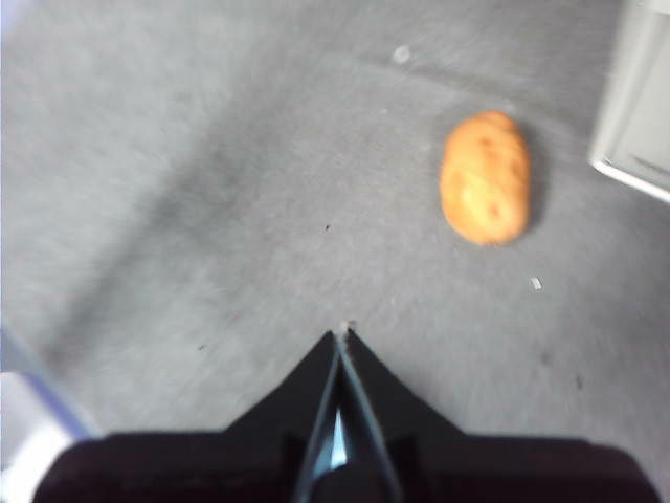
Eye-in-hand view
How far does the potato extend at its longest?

roughly 9.2 cm

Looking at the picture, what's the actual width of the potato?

roughly 5.8 cm

